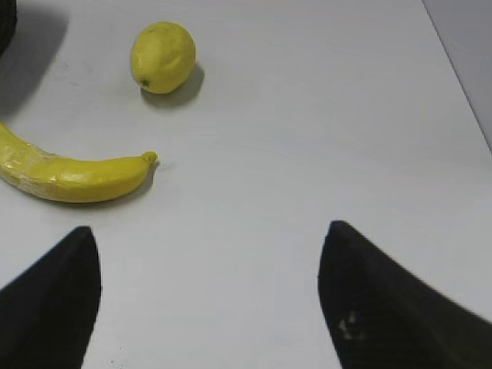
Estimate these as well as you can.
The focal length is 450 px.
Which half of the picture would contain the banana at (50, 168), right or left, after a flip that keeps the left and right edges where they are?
left
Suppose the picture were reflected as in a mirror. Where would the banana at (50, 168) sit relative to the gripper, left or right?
right
